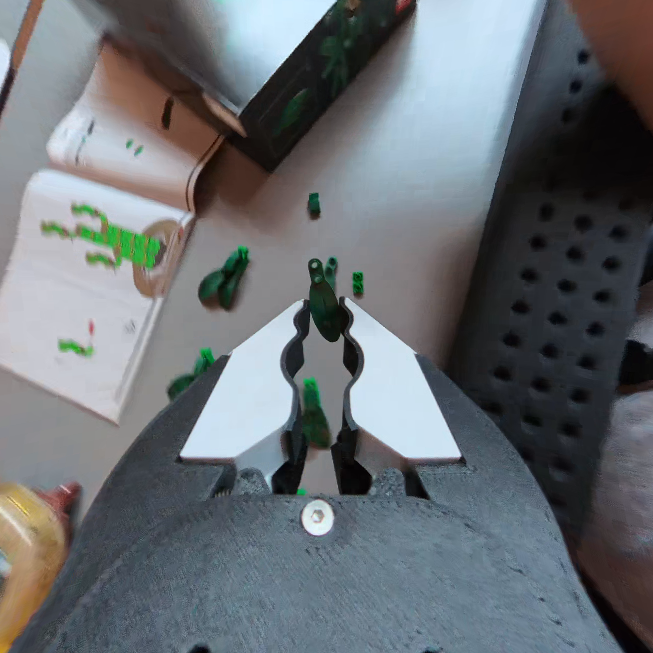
Does the point at column 619, row 349 lie farther from the camera than the point at column 228, row 465? Answer yes or no.
Yes.
Tell me the distance from the viewpoint to the point at column 230, row 193.
About 24.4 centimetres.
distance camera the point at column 178, row 56
About 19.1 centimetres.
Please tell me the depth of the point at column 253, row 65 as seen from the camera.
About 18.2 centimetres.
How distant is the point at column 228, row 465 from the point at column 253, row 65?
About 23.9 centimetres.
Say the depth of the point at column 224, row 170.
About 24.8 centimetres.
What's the straight distance from the point at column 28, row 587 over to the point at column 178, row 56?
About 37.5 centimetres.
For the log: distance between the point at column 230, row 193 and the point at column 224, row 170?
About 2.3 centimetres.
